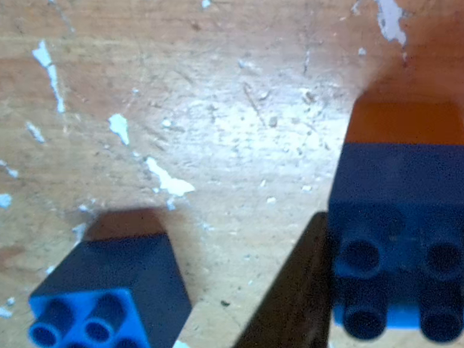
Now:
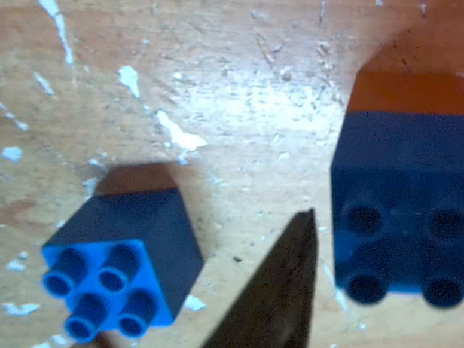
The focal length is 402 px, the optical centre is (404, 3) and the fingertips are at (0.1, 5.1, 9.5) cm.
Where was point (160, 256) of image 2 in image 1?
[148, 302]
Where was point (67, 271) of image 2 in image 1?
[54, 322]
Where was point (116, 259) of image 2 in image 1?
[102, 309]
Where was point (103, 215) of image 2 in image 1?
[92, 261]
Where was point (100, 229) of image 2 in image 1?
[88, 275]
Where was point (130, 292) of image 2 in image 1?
[116, 341]
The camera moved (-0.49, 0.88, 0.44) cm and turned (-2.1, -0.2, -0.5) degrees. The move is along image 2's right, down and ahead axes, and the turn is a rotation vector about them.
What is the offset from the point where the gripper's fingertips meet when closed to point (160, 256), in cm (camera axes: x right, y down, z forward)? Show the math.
Same point in image 1: (148, 302)
Lens distortion: small, but non-square pixels can throw off triangulation
Depth ≈ 12.1 cm
Right of the camera ≈ -7.3 cm
Down from the camera ≈ 7.1 cm
Offset = (right, down, depth) − fingertips = (-7.3, 7.1, 12.1) − (0.1, 5.1, 9.5) = (-7.4, 2.0, 2.6) cm
Between the fingers? no
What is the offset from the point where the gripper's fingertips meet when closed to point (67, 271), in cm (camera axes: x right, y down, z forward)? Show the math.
Same point in image 1: (54, 322)
Lens distortion: small, but non-square pixels can throw off triangulation
Depth ≈ 11.4 cm
Right of the camera ≈ -9.6 cm
Down from the camera ≈ 7.1 cm
Offset = (right, down, depth) − fingertips = (-9.6, 7.1, 11.4) − (0.1, 5.1, 9.5) = (-9.7, 2.0, 1.9) cm
Between the fingers? no
